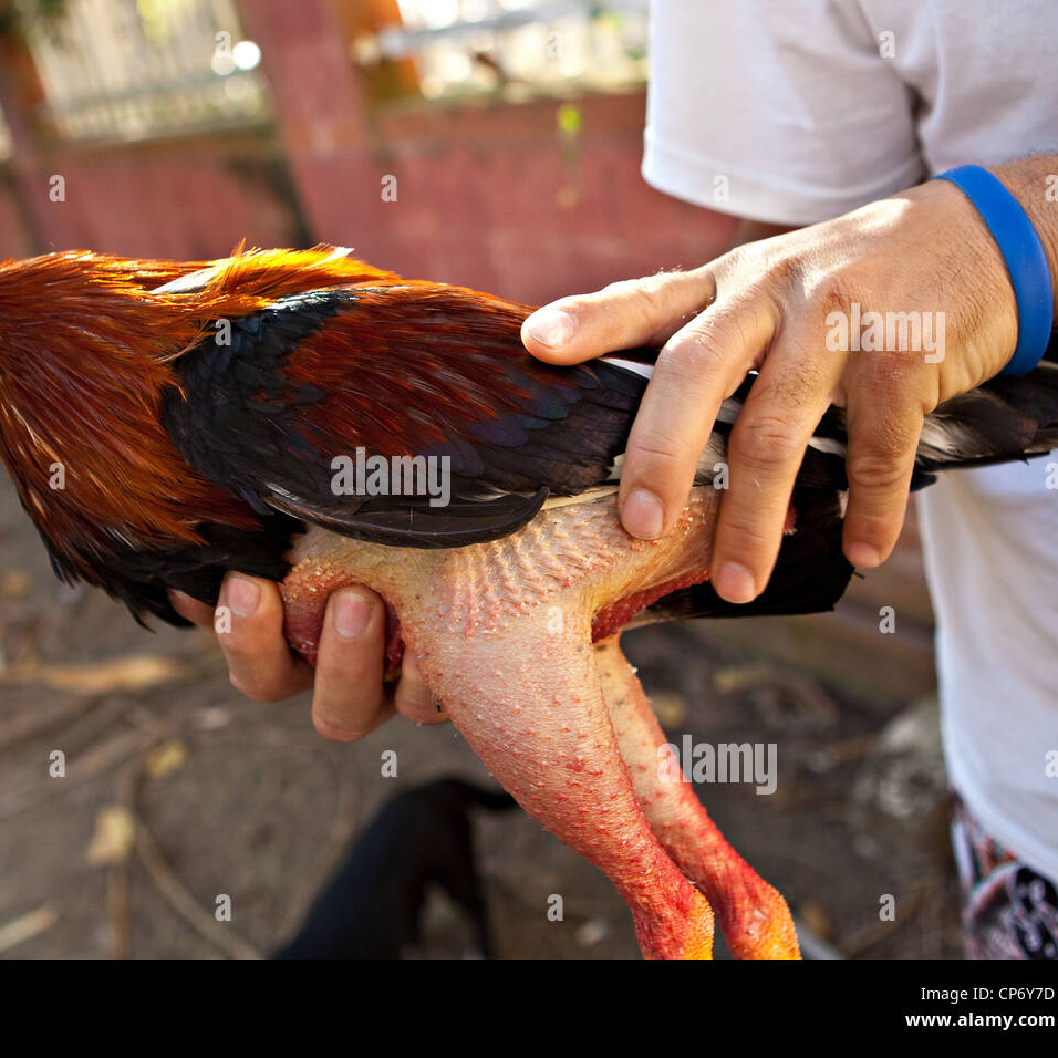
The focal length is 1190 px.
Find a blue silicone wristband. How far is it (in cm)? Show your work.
Location: (1015, 261)
Opposite edges: (978, 166), (1044, 354)
Size in pixels = sqrt((1044 - 978)**2 + (354 - 166)**2) = 199 px
Real size ~ 6.3 cm
Depth = focal length * real size / size in pixels = 1190 * 6.3 / 199 = 37.7 cm
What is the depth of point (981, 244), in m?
0.376
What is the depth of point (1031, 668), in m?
0.522
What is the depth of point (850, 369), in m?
0.378
